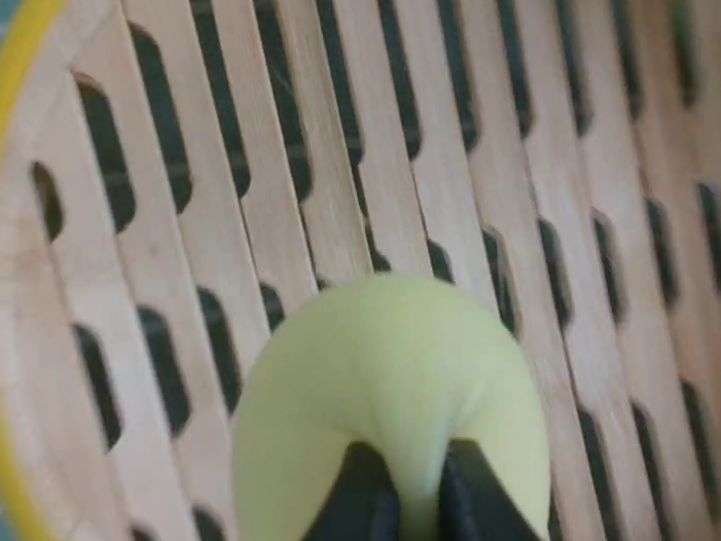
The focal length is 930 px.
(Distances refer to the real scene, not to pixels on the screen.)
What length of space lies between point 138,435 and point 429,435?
12.0cm

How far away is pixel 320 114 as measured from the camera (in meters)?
0.213

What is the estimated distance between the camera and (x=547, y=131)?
0.225 meters

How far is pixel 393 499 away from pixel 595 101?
0.154 m

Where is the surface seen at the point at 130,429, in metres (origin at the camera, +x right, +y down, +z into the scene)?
(-0.052, 0.036, 0.211)

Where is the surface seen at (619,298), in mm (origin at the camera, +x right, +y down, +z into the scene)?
(65, 7, 233)

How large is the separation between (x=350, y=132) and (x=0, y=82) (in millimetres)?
78

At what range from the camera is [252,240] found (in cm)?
21.2

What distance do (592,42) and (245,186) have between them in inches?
3.61

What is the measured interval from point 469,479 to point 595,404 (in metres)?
0.137

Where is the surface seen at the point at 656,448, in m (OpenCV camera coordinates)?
(0.075, 0.045, 0.235)

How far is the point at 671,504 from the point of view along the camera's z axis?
0.767ft

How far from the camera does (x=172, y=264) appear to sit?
21.1 cm

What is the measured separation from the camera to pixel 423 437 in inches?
4.25

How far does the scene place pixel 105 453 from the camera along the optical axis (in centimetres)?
21.0

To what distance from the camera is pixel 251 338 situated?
8.33 inches

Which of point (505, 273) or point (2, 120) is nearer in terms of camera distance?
point (2, 120)

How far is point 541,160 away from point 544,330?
41mm

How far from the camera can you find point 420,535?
0.323 feet

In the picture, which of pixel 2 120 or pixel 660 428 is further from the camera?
pixel 660 428
